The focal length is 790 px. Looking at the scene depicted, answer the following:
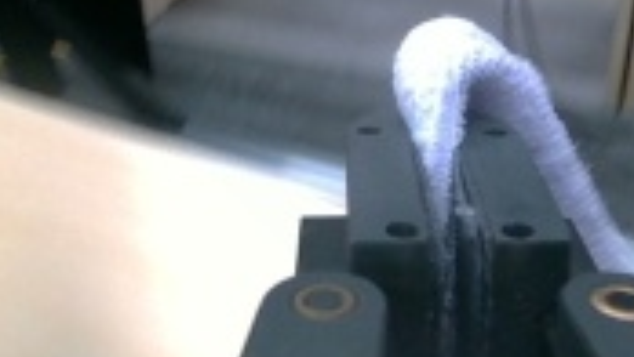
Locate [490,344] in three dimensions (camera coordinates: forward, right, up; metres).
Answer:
(0.079, 0.017, -0.016)

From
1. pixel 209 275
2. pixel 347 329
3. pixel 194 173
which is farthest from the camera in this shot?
pixel 194 173

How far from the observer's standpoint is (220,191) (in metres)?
0.532

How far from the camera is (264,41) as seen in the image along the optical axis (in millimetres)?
1871

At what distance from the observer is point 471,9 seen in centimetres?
152.4

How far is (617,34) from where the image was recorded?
1.430 m

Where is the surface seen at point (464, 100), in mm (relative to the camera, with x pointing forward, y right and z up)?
(115, 22, 12)

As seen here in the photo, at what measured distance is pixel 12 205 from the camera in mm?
547

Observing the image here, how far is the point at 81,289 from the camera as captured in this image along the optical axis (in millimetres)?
481

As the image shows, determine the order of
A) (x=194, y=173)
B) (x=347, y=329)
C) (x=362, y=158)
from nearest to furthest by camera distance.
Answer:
1. (x=347, y=329)
2. (x=362, y=158)
3. (x=194, y=173)

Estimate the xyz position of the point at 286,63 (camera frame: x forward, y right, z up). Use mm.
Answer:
(1793, -67, 262)

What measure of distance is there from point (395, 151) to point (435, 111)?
1.3cm

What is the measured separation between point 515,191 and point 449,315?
0.62 inches

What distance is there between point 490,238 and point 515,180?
0.014 m

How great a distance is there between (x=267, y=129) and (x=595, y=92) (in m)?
0.659

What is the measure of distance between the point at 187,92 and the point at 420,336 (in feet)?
5.639

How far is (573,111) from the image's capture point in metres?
1.544

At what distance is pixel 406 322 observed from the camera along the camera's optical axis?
0.261 ft

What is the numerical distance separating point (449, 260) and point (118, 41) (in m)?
1.468

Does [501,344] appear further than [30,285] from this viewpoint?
No

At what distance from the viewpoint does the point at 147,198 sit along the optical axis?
53.5 cm

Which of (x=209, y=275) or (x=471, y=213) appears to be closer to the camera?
(x=471, y=213)
